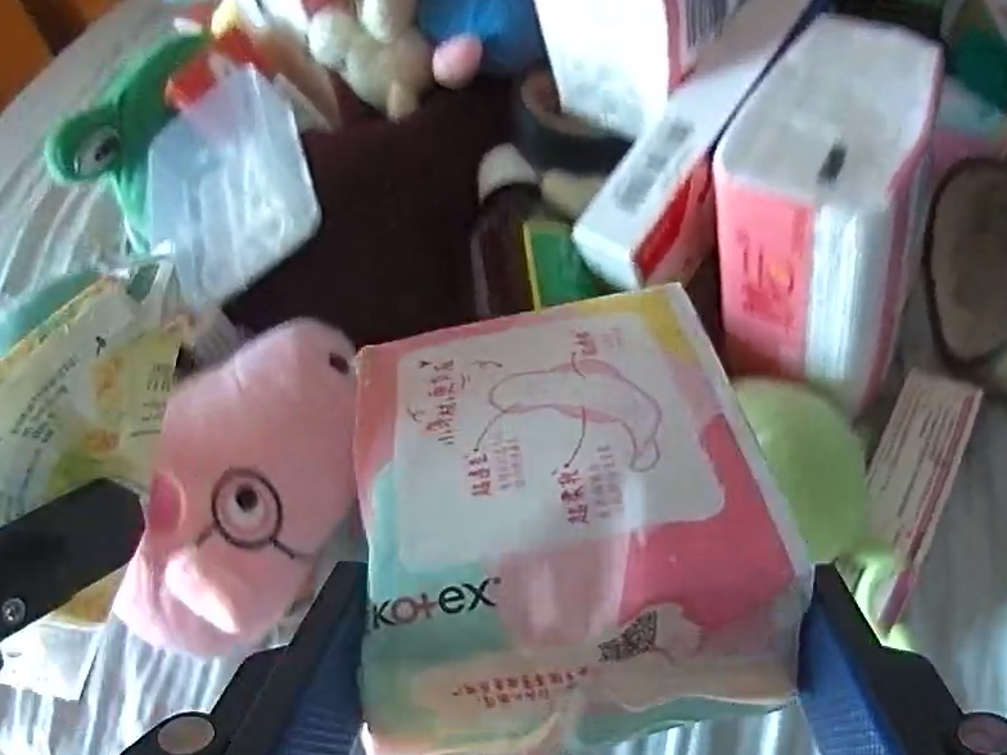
To put the pig plush where the pink tissue pack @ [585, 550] is, should it go right or left in the photo?
right
Using the pig plush as the baseline, is the pink tissue pack farther from the camera or closer to it?
closer
The pink tissue pack wider than 4.8 inches?
nope
